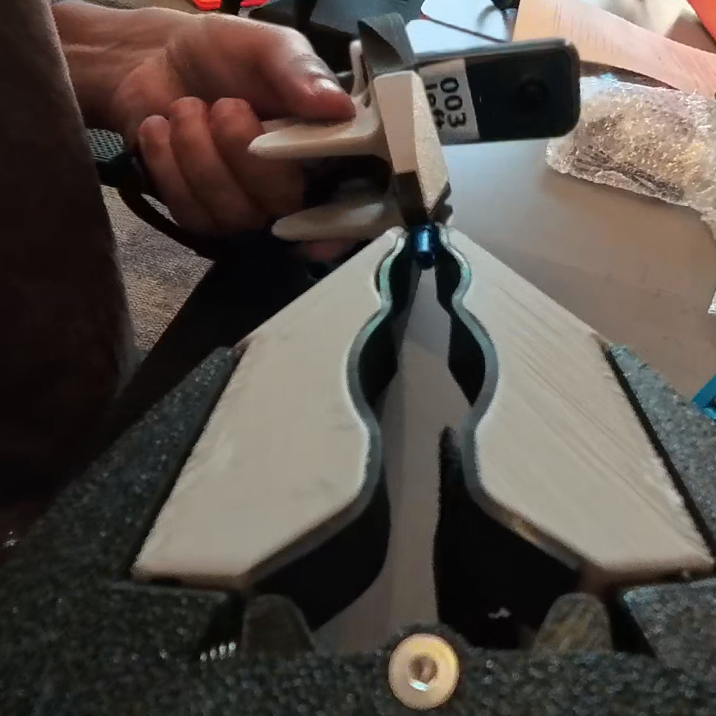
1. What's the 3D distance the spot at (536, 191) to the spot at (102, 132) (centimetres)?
That's roughly 28.2 cm.
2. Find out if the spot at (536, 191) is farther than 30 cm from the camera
Yes.
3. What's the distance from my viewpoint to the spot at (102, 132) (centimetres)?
Maybe 26.9 cm.
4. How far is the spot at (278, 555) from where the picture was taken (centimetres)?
I'd say 7.0 cm.
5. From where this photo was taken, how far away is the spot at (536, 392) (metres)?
The depth is 0.084 m.
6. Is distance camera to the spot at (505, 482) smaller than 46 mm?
No.
